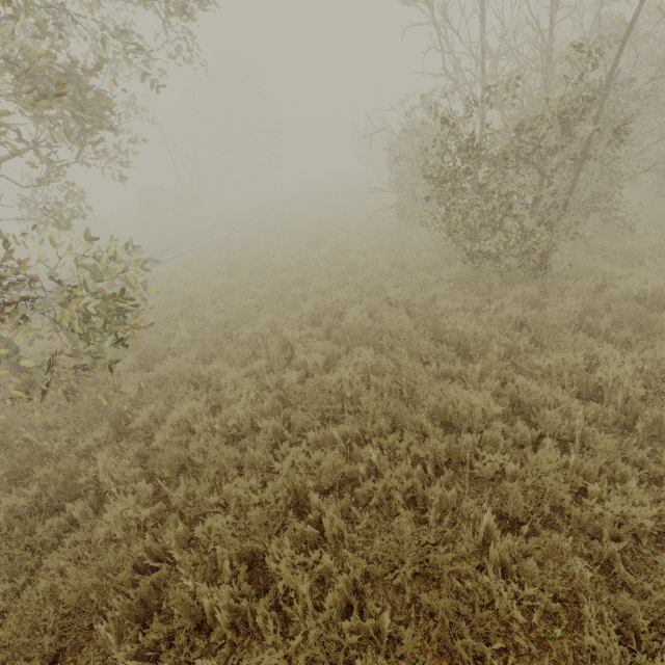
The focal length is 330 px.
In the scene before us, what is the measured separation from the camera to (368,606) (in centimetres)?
284

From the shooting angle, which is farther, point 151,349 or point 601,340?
point 151,349

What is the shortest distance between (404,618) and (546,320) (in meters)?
4.81

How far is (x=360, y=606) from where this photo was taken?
117 inches

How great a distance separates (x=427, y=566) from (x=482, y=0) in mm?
9691

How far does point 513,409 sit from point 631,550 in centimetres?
190

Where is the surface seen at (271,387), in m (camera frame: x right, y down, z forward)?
(-1.06, 0.95, 5.82)

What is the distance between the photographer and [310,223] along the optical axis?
18.2 m

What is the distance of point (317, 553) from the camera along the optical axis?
3047 millimetres

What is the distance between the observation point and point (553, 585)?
9.42ft

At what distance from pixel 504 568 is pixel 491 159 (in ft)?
22.0

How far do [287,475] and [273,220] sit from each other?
20.6 meters

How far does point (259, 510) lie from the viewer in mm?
3244

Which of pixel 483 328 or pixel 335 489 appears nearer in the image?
pixel 335 489

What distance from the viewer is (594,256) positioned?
8.05m

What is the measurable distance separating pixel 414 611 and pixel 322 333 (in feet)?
16.2

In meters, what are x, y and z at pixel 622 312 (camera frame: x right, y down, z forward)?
(4.89, -0.34, 5.60)

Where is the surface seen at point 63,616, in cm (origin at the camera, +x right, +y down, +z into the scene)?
(-264, 279, 327)

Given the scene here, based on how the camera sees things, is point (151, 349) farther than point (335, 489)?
Yes

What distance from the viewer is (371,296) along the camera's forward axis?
8.70 metres

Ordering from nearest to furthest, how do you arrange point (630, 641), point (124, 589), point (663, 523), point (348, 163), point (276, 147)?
point (630, 641), point (663, 523), point (124, 589), point (276, 147), point (348, 163)

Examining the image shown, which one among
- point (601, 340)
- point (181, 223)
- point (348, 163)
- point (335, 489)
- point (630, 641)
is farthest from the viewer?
point (348, 163)
